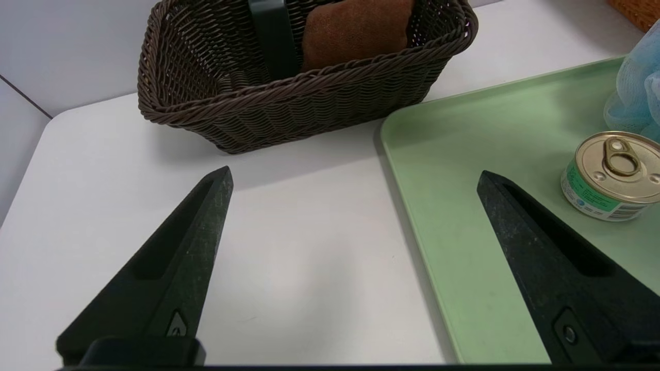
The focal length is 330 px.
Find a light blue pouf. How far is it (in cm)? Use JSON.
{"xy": [637, 97], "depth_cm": 26.8}
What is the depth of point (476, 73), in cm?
38.1
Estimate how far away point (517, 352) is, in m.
0.225
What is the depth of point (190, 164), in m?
0.372
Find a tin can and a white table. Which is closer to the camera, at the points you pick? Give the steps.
Tin can: at (611, 175), depth ≈ 24.7 cm
White table: at (288, 258), depth ≈ 29.2 cm
Comparison: 24.7 < 29.2
Closer: tin can
